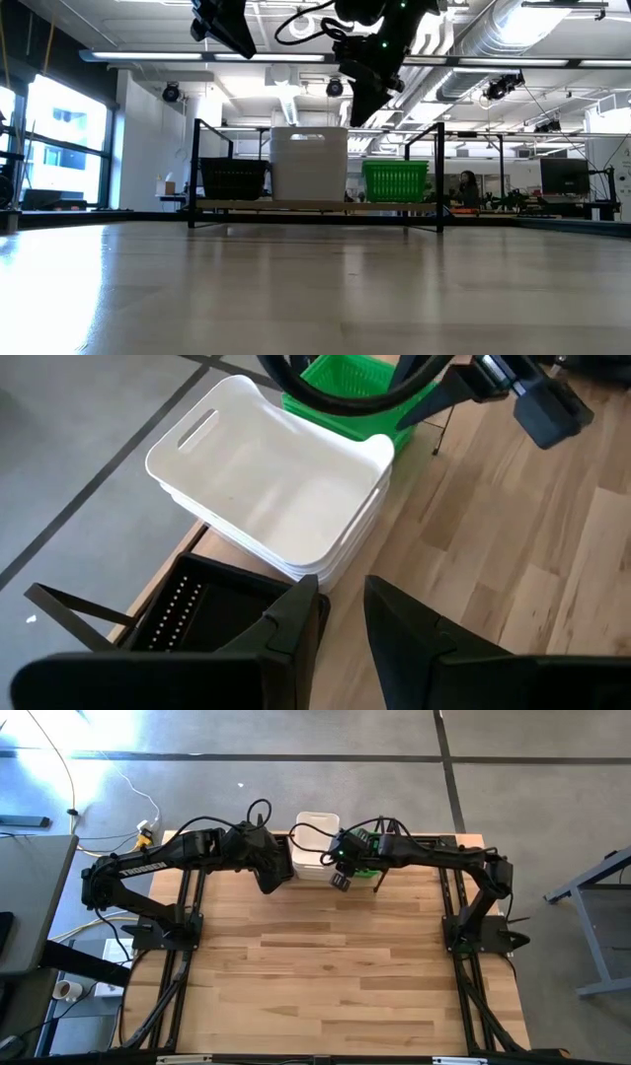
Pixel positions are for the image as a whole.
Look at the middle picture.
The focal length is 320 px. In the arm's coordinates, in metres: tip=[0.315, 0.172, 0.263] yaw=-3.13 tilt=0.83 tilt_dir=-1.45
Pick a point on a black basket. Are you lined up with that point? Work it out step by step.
Black basket: at (202, 614)
Going straight down, the gripper lands at: (358, 667)
Offset right in the image ≈ -0.165 m
Offset up in the image ≈ 0.051 m
Image right, in the arm's axes = (cos(yaw), sin(yaw)) = (cos(-3.13), sin(-3.13)) = (-1.000, -0.012)
Image up, in the arm's axes = (-sin(yaw), cos(yaw)) = (0.012, -1.000)
Move = offset right · image right + offset up · image up = -0.165 · (-1.000, -0.012) + 0.051 · (0.012, -1.000) = (0.166, -0.049) m
Target = tip + move = (0.315, 0.172) + (0.166, -0.049) = (0.481, 0.123) m
Length of the move = √(0.166² + (-0.049)²) = 0.173 m
Lined up (within 0.02 m)? 0.173 ≥ 0.02, so no
